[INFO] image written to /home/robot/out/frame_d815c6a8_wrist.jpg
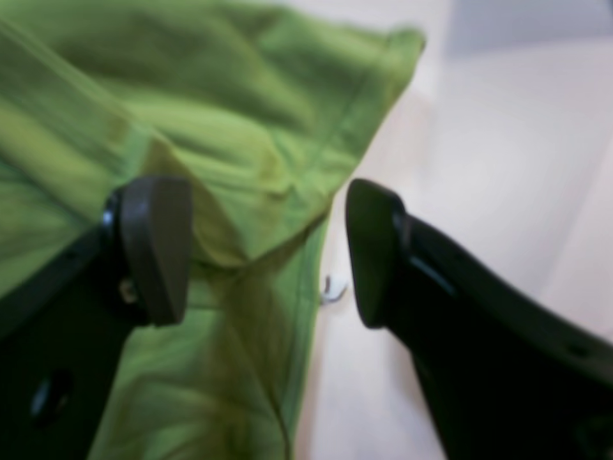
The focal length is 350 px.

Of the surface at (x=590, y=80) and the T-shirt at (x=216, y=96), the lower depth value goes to the T-shirt at (x=216, y=96).
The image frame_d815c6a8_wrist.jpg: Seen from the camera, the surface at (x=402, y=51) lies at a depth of 14.6 cm.
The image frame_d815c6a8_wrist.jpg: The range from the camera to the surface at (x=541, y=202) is 20.7 cm.
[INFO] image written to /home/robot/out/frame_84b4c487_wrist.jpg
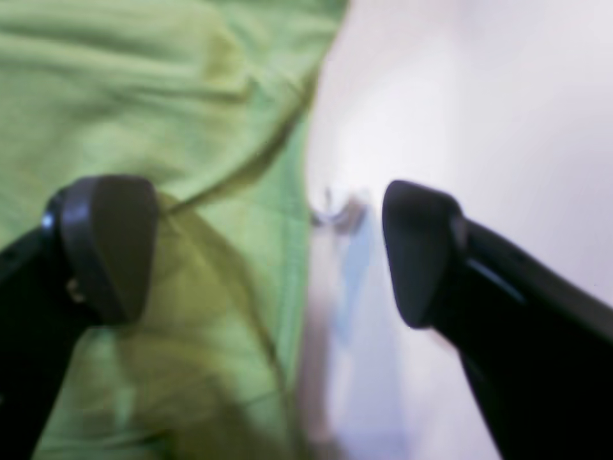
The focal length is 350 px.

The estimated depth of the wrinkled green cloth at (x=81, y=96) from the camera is 8.5 cm.
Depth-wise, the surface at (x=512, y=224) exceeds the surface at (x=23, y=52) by 5.7 cm.
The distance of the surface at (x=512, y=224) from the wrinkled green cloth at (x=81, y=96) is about 14.8 cm.
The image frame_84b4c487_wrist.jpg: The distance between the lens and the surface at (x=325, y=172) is 12.5 cm.
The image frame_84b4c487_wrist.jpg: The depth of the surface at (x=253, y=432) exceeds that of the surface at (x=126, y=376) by 2.5 cm.
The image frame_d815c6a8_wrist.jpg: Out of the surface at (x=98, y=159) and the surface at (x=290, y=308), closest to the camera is the surface at (x=98, y=159).
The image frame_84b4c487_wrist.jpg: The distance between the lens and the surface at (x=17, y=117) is 8.2 cm.
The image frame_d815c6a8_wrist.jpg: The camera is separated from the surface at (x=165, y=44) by 13.1 cm.
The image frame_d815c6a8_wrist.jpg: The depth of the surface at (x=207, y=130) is 14.3 cm.
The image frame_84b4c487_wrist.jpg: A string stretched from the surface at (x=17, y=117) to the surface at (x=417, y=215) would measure 10.1 cm.
